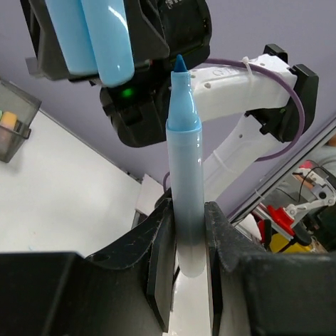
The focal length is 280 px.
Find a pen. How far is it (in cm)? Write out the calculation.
Pixel: (185, 178)
Endpoints: (169, 166), (202, 165)
Apparent span = √((202 - 169)² + (166 - 165)²) = 33 px
Real span ≈ 1.3 cm
Depth = focal length · real span / apparent span = 280 · 1.3 / 33 = 11.0 cm
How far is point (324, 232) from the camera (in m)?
4.691
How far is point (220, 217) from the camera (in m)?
0.113
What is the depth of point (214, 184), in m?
0.483
